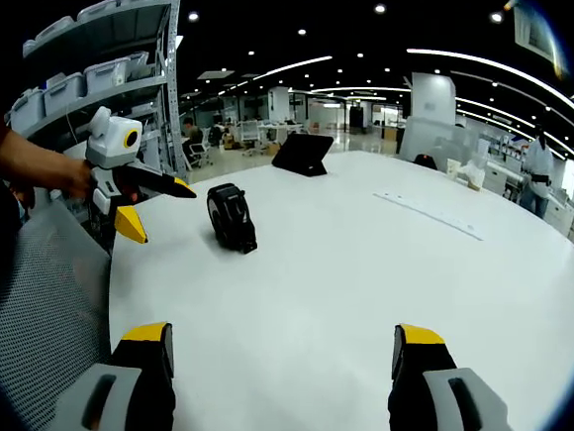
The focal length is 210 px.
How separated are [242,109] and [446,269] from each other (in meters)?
6.016

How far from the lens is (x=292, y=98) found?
512.9 cm

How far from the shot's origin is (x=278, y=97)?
5118mm

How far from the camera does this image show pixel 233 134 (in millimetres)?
4883

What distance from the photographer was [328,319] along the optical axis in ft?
0.622

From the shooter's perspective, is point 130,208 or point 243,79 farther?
point 243,79

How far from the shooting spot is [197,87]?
468.3cm

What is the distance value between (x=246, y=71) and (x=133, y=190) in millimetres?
5597

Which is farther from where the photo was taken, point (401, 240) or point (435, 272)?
point (401, 240)

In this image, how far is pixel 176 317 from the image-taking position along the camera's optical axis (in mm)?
188

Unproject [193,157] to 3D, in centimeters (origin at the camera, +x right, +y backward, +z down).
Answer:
(-198.2, -402.9, -125.8)

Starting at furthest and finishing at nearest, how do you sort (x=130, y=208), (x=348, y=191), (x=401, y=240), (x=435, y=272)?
1. (x=348, y=191)
2. (x=401, y=240)
3. (x=435, y=272)
4. (x=130, y=208)

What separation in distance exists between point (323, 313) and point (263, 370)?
0.085 m

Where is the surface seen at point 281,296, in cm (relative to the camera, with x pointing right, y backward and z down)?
(-0.6, -22.1, 9.0)

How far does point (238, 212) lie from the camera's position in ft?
0.960

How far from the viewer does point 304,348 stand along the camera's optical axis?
6.36 inches

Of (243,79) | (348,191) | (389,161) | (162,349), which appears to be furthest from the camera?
(243,79)

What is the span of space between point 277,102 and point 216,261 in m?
5.829

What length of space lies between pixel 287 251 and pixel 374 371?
0.651 feet

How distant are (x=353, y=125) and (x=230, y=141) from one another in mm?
3229

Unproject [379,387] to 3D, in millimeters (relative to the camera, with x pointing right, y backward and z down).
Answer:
(78, -117, 141)

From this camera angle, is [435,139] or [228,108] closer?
[435,139]

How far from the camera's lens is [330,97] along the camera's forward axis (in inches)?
194.94
